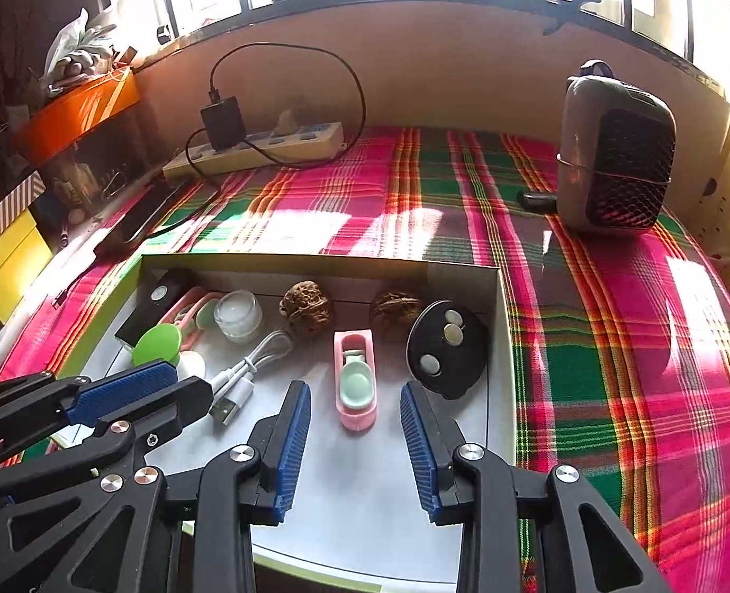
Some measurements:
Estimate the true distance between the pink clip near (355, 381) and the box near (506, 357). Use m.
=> About 0.065 metres
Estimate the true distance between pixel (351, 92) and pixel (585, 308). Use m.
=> About 0.405 metres
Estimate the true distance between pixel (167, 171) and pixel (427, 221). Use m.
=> About 0.375 metres
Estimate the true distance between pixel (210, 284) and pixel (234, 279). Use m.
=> About 0.023 metres
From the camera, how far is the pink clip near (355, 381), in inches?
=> About 5.3 inches
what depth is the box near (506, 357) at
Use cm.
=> About 12.5 centimetres
